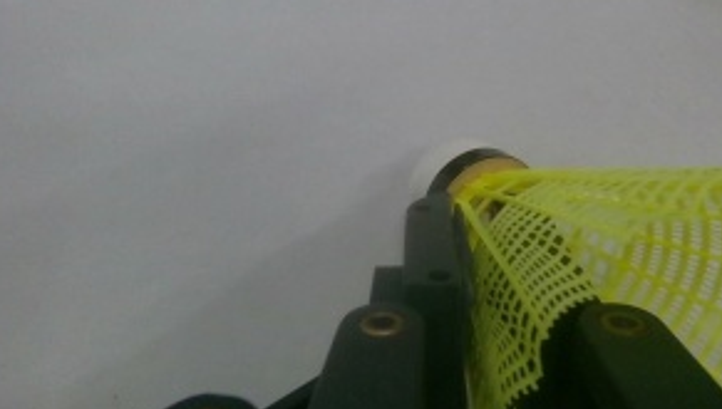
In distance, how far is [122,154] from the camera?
0.460ft

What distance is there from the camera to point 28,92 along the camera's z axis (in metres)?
0.148

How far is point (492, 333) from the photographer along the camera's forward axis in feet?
0.267

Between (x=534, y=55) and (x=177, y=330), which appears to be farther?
(x=534, y=55)

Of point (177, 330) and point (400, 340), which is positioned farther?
point (177, 330)

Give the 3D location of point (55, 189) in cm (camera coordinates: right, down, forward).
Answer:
(-7.0, -0.3, 13.3)

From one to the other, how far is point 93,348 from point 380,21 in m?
0.128

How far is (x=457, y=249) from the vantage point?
0.088 meters

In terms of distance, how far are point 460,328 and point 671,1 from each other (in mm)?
202

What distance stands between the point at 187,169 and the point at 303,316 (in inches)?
1.93

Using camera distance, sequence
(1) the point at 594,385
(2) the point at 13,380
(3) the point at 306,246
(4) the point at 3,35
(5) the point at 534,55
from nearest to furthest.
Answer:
1. (1) the point at 594,385
2. (2) the point at 13,380
3. (3) the point at 306,246
4. (4) the point at 3,35
5. (5) the point at 534,55

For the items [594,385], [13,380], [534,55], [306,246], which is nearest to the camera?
[594,385]

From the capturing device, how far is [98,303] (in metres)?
0.118

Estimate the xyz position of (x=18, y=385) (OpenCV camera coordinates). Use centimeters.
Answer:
(-6.4, 3.4, 10.8)

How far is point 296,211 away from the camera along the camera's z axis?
135 millimetres

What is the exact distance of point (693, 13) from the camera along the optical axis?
0.206 meters

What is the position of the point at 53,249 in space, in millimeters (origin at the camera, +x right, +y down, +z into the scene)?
(-66, 10, 124)

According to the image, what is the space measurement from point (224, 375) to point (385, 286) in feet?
0.149

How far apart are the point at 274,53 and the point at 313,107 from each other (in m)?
0.025

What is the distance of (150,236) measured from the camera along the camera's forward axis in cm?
12.8

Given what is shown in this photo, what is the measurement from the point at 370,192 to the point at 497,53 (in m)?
0.075

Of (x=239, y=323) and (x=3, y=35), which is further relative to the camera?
(x=3, y=35)

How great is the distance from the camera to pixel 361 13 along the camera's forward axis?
7.15 inches
